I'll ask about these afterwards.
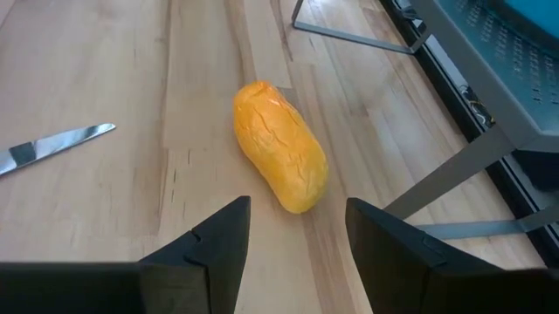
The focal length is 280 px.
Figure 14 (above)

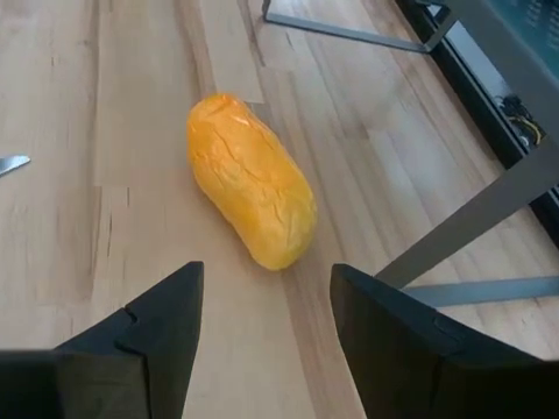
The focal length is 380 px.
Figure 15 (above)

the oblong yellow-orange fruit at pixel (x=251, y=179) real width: 54 mm.
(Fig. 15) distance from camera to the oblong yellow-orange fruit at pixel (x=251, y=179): 213 mm.
